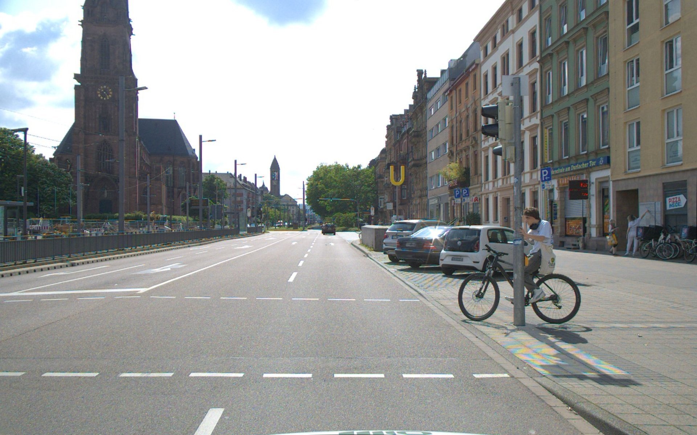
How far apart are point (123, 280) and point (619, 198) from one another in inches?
893

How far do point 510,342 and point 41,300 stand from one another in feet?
30.0

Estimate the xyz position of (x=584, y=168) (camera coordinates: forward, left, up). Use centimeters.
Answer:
(3163, -1242, 235)

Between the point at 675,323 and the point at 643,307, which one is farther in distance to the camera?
the point at 643,307

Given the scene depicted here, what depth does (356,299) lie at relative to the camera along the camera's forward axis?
1166 centimetres

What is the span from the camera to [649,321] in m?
9.15

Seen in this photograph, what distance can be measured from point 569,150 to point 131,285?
2659 centimetres

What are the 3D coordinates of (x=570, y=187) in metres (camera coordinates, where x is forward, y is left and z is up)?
(34.12, -12.62, 1.45)

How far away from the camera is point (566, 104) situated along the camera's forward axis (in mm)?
34240

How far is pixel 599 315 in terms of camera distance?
990 centimetres

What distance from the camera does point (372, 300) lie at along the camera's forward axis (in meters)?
11.7

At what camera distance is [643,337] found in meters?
7.82

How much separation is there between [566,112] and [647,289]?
878 inches

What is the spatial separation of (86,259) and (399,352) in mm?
22340

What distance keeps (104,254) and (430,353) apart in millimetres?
24337

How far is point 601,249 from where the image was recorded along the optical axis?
96.9ft

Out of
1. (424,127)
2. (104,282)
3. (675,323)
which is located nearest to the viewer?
(675,323)

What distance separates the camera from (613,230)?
25.8m

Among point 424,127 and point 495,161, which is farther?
point 424,127

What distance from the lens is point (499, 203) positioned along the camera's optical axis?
46848 mm

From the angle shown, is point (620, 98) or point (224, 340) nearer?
point (224, 340)

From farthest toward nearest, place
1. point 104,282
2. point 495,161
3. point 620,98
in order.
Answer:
point 495,161, point 620,98, point 104,282

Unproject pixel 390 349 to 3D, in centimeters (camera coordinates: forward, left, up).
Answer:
(712, -44, -157)
